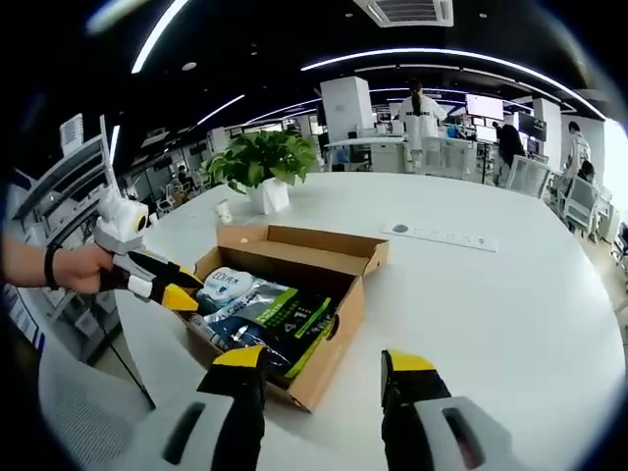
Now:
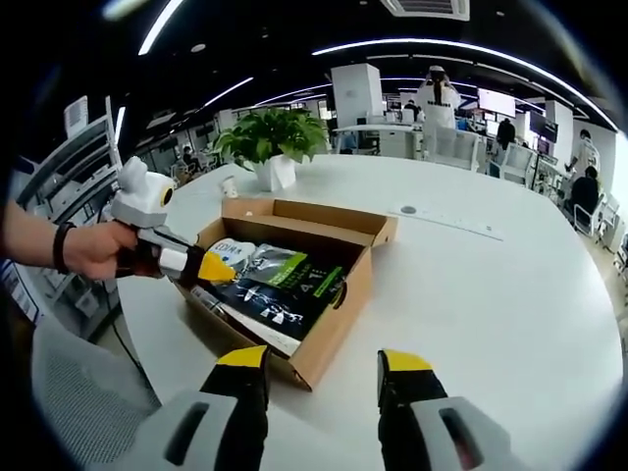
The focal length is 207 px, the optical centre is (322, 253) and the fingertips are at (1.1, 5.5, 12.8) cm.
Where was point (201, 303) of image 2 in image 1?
[202, 332]
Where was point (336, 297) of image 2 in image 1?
[327, 330]
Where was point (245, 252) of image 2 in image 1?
[242, 282]
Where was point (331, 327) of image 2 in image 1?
[325, 358]
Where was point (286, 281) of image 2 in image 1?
[272, 318]
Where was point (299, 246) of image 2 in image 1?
[291, 279]
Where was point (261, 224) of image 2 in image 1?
[255, 254]
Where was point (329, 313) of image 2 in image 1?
[322, 345]
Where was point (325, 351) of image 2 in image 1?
[320, 380]
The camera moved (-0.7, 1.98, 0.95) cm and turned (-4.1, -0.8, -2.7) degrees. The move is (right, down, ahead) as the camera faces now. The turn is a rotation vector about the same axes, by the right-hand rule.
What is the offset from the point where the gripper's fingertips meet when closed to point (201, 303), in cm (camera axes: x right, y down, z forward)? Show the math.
Same point in image 1: (202, 332)
Lens distortion: too large to triangulate
Depth by eye: about 22.2 cm
Right of the camera: about -15.2 cm
Down from the camera: about 6.3 cm
Offset = (right, down, depth) - fingertips = (-15.2, 6.3, 22.2) - (1.1, 5.5, 12.8) = (-16.3, 0.8, 9.4) cm
Between the fingers? no
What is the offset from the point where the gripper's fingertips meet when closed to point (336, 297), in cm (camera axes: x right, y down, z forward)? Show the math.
Same point in image 1: (327, 330)
Lens distortion: too large to triangulate
Depth by eye: about 18.2 cm
Right of the camera = (x - centre x) * depth / focal length = (336 - 322) * 18.2 / 207 = 1.2 cm
Down from the camera = (y - centre y) * depth / focal length = (297 - 253) * 18.2 / 207 = 3.9 cm
Offset = (right, down, depth) - fingertips = (1.2, 3.9, 18.2) - (1.1, 5.5, 12.8) = (0.1, -1.6, 5.4) cm
Between the fingers? no
